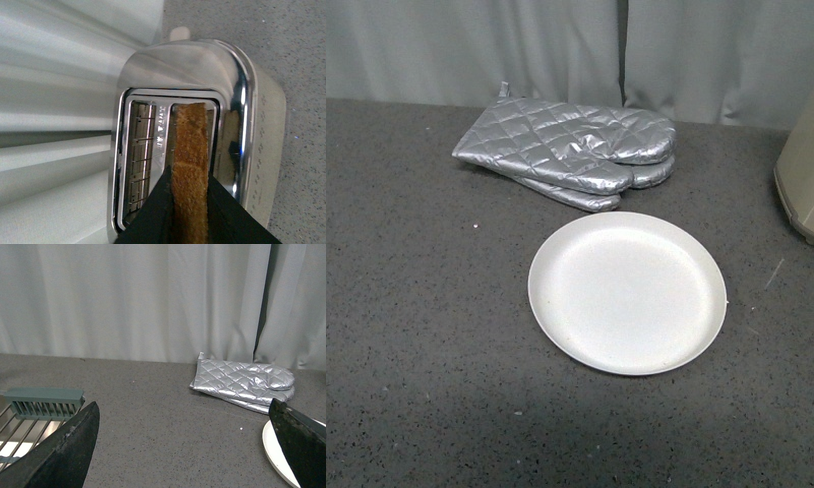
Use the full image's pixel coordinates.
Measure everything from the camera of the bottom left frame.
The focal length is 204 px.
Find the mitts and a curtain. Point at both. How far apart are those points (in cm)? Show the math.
Mitts: pixel (244, 383), depth ≈ 52.1 cm
Curtain: pixel (128, 300), depth ≈ 56.5 cm
Difference across the image ≈ 38.2 cm
Depth difference = 56.5 - 52.1 = 4.4 cm
Total distance = √(difference across the image² + depth difference²) = √(38.2² + 4.4²) = 38.5 cm
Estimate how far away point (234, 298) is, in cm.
54.5
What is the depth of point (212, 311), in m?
0.572
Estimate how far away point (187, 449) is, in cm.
39.2
